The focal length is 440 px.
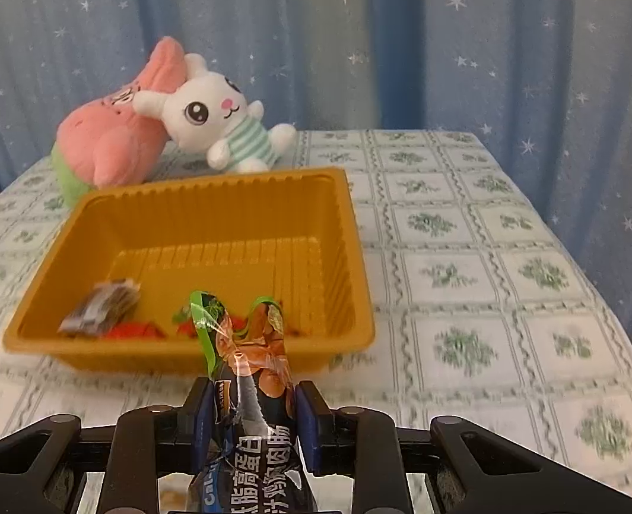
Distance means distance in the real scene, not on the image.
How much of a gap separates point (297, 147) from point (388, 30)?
26.4 cm

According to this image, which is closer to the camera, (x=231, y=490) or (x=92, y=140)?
(x=231, y=490)

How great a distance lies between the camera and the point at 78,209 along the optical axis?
400 mm

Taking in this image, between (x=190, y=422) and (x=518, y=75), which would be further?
(x=518, y=75)

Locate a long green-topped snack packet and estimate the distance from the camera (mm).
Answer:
(250,384), 129 mm

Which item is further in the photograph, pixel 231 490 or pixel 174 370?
pixel 174 370

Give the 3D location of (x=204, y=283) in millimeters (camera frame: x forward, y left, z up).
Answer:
(404, 104, -25)

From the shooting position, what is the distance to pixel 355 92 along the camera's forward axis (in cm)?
67.1

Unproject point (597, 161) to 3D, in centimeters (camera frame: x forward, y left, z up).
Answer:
(67.9, -51.8, 17.8)

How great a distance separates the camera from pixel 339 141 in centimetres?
67.1

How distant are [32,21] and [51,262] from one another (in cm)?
81.8

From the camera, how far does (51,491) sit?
0.056m

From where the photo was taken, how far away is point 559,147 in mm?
712

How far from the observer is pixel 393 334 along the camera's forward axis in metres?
0.352

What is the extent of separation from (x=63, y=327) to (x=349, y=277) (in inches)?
8.99

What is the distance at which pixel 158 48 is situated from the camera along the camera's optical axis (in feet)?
1.628

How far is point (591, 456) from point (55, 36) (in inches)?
44.29

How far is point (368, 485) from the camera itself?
0.066 meters
